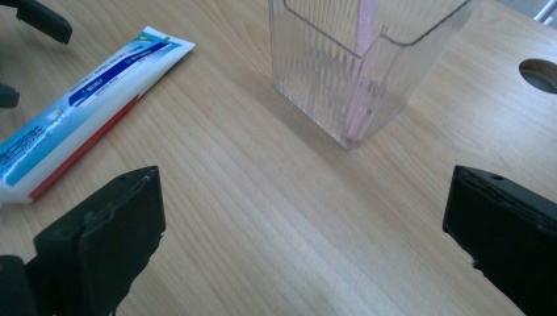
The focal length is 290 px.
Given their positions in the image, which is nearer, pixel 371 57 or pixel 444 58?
pixel 371 57

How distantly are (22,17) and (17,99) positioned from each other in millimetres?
92

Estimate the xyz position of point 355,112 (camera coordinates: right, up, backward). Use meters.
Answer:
(0.053, 0.031, -0.196)

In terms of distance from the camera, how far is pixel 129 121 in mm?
241

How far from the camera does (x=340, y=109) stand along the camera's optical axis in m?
0.205

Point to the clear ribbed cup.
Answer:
(361, 58)

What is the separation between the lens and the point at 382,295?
0.585 feet

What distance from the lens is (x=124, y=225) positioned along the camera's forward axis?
0.218 ft

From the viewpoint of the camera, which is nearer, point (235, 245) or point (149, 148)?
point (235, 245)

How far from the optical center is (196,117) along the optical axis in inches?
9.65

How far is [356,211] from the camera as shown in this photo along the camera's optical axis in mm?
206

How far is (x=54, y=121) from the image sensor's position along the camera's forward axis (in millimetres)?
198

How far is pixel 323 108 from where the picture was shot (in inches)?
8.72

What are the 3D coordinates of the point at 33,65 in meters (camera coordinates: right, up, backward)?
(-0.237, 0.089, -0.274)

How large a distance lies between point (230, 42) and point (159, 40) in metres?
0.069

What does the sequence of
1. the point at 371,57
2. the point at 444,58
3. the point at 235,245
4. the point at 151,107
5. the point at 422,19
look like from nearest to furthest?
the point at 371,57, the point at 235,245, the point at 422,19, the point at 151,107, the point at 444,58

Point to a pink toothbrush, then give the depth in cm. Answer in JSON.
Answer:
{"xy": [360, 78], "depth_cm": 17.1}

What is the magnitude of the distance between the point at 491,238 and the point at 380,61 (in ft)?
0.360

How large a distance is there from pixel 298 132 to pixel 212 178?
0.080 m
